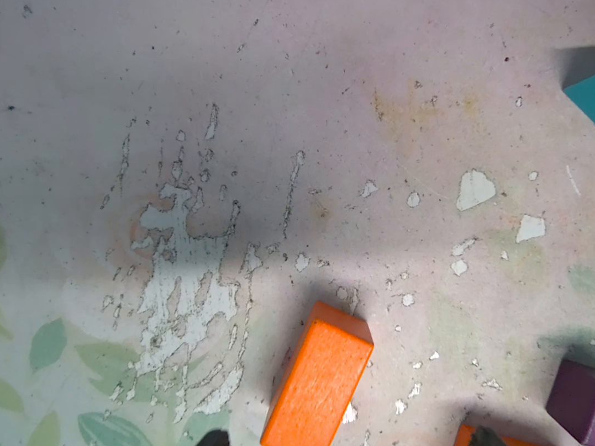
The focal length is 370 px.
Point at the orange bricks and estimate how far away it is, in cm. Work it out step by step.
Location: (318, 385)
Edge pixels: (285, 371), (351, 400)
Apparent size = sqrt((351 - 285)^2 + (400 - 371)^2) = 72 px
True size: about 3.1 cm
Depth = focal length * true size / apparent size = 370 * 3.1 / 72 = 15.9 cm
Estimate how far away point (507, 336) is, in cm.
19.2
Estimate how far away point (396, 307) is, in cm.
18.8
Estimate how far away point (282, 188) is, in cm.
18.0
